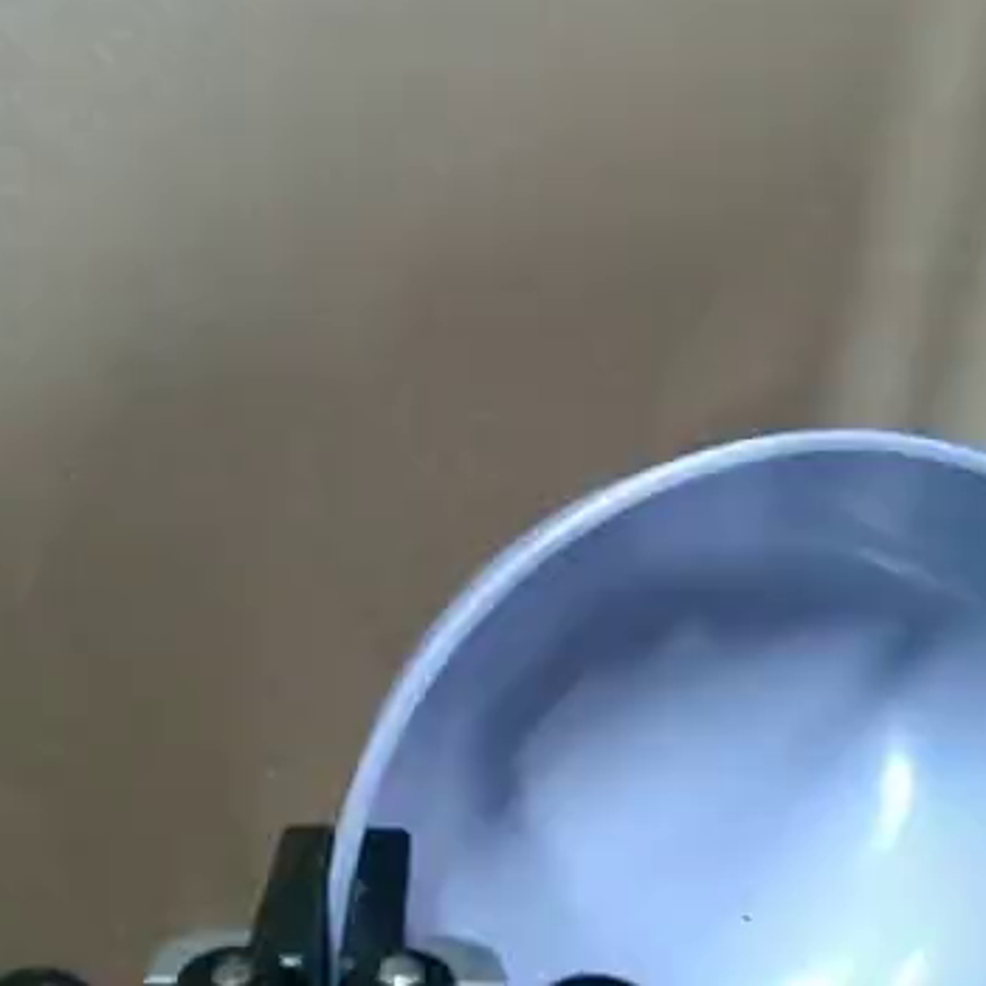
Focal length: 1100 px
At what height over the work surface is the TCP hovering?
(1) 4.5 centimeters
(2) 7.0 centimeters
1
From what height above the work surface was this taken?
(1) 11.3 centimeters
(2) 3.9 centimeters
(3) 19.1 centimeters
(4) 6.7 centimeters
3
